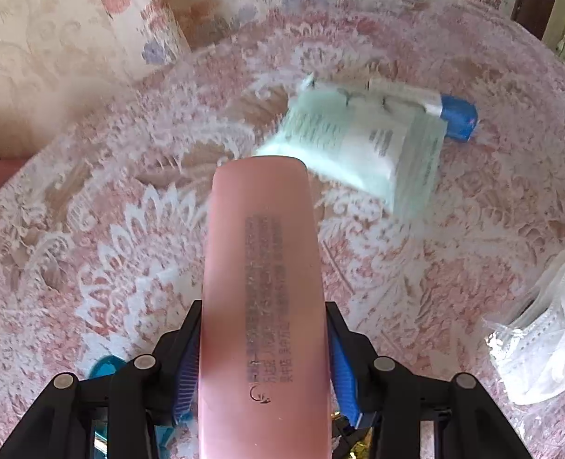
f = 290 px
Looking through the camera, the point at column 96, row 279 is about 23 centimetres away.
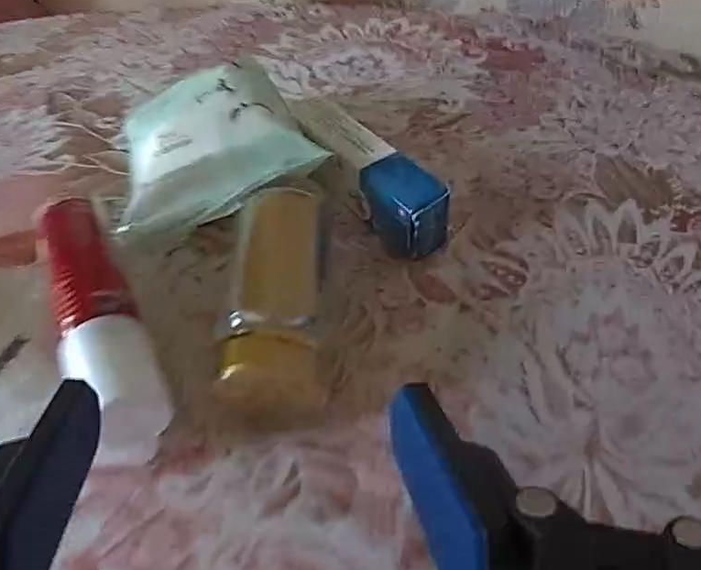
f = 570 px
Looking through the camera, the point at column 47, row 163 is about 31 centimetres away.
